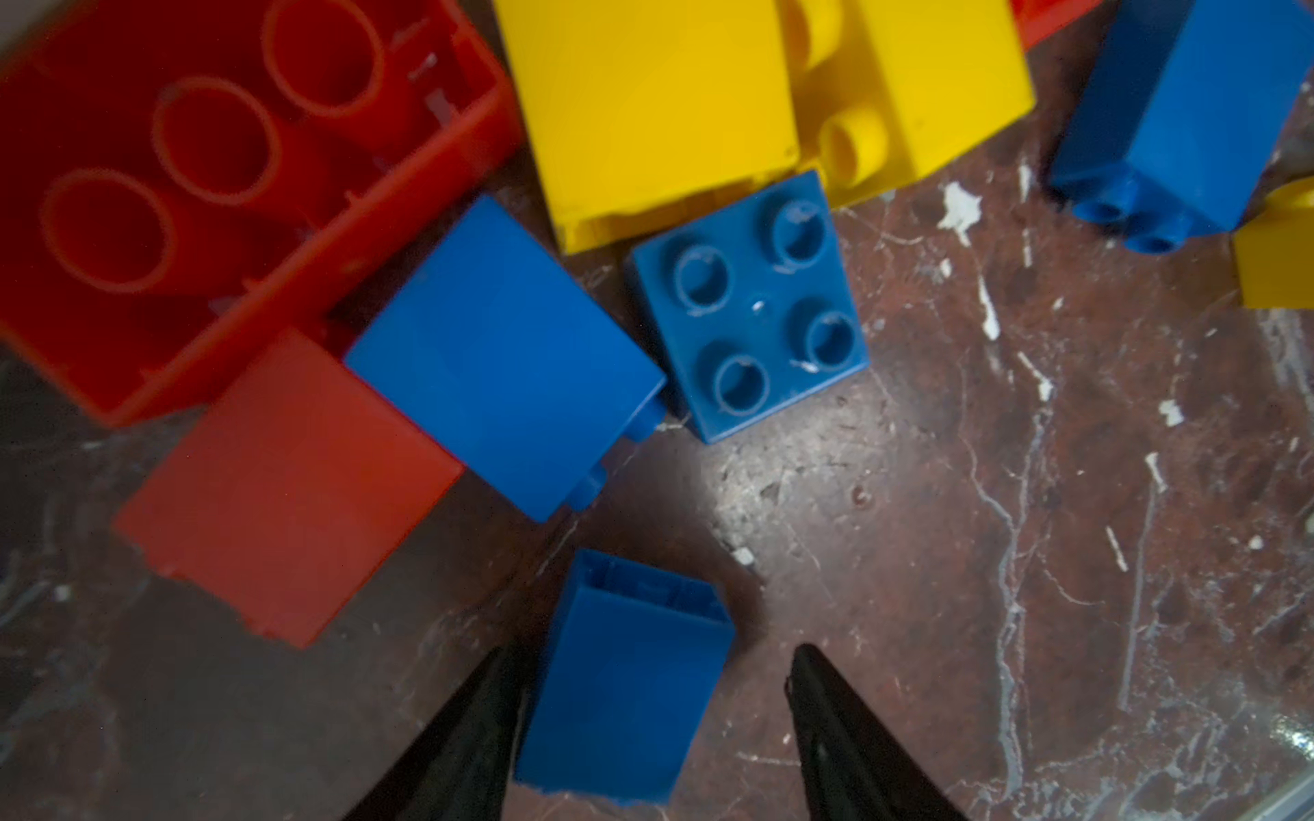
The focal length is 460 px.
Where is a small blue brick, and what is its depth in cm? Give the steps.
Location: (625, 696)
Edge pixels: (541, 663), (704, 710)
Apparent size = sqrt((704 - 541)**2 + (710 - 663)**2) = 170 px
Actual size ~ 3.3 cm
Depth = focal length * actual size / apparent size = 460 * 3.3 / 170 = 8.9 cm
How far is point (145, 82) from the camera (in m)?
0.06
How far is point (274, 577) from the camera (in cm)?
7.1
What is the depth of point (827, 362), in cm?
7.5
